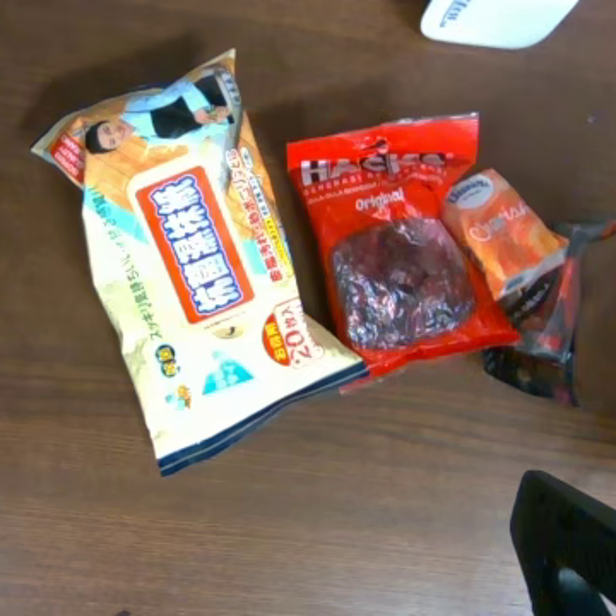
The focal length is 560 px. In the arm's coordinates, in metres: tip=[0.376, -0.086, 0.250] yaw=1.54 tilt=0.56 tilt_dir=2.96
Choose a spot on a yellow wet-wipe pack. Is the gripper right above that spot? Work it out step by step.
Yellow wet-wipe pack: at (230, 353)
Spot straight below the gripper: (202, 402)
Offset right in the image: about 0.016 m
Offset up in the image: about 0.030 m
Image right, in the arm's axes = (cos(yaw), sin(yaw)) = (cos(1.54), sin(1.54)) = (0.031, 1.000)
Image up, in the arm's axes = (-sin(yaw), cos(yaw)) = (-1.000, 0.031)
Move = offset right * image right + offset up * image up = 0.016 * (0.031, 1.000) + 0.030 * (-1.000, 0.031) = (-0.030, 0.017) m
Target = tip + move = (0.376, -0.086) + (-0.030, 0.017) = (0.346, -0.069) m
Length of the move = sqrt((-0.030)^2 + 0.017^2) = 0.034 m
Lined up (within 0.02 m)? 0.034 >= 0.02, so no
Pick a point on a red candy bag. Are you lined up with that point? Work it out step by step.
Red candy bag: at (416, 308)
Spot straight below the gripper: (202, 402)
Offset right in the image: about 0.124 m
Offset up in the image: about 0.057 m
Image right, in the arm's axes = (cos(yaw), sin(yaw)) = (cos(1.54), sin(1.54)) = (0.031, 1.000)
Image up, in the arm's axes = (-sin(yaw), cos(yaw)) = (-1.000, 0.031)
Move = offset right * image right + offset up * image up = 0.124 * (0.031, 1.000) + 0.057 * (-1.000, 0.031) = (-0.053, 0.126) m
Target = tip + move = (0.376, -0.086) + (-0.053, 0.126) = (0.323, 0.040) m
Length of the move = sqrt((-0.053)^2 + 0.126^2) = 0.137 m
Lined up (within 0.02 m)? 0.137 >= 0.02, so no
